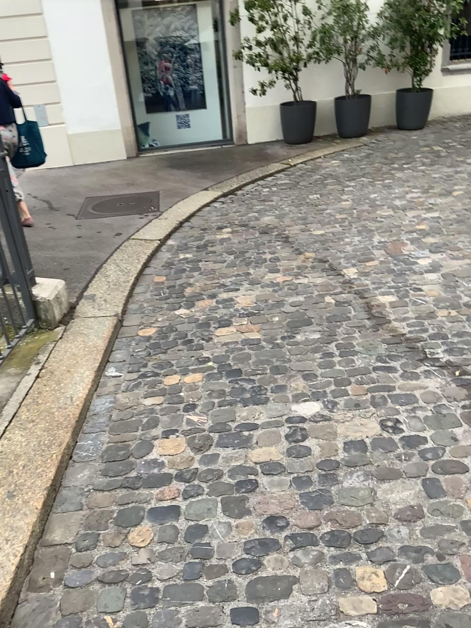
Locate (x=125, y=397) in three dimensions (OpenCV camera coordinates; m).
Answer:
(-0.54, 0.44, 2.58)

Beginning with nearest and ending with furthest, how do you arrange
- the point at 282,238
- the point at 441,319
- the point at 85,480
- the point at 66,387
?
the point at 85,480 < the point at 66,387 < the point at 441,319 < the point at 282,238

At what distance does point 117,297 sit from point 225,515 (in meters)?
2.06

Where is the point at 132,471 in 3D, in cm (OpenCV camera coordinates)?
(-41, 66, 211)

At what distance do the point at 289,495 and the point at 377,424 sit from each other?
1.76 feet

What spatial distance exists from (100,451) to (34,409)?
1.45ft

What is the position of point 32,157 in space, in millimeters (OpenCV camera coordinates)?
(-1179, -874, 3045)

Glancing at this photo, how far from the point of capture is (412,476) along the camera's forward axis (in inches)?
76.7

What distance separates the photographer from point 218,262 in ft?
13.4

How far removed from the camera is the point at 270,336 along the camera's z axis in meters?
2.96

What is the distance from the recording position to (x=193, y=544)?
1767mm

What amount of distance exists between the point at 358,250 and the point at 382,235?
36 centimetres

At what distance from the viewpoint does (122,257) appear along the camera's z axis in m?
4.28

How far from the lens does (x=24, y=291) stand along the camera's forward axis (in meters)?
3.00

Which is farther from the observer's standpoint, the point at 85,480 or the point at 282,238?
the point at 282,238

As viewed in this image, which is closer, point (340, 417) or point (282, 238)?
point (340, 417)

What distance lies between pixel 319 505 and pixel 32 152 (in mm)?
2488

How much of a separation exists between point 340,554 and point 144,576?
63 cm

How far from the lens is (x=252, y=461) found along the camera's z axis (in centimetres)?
209

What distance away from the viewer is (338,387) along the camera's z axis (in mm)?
2451

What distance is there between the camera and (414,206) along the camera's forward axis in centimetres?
470

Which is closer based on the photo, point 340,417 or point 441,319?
point 340,417

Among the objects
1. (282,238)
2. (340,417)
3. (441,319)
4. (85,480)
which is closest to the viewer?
(85,480)
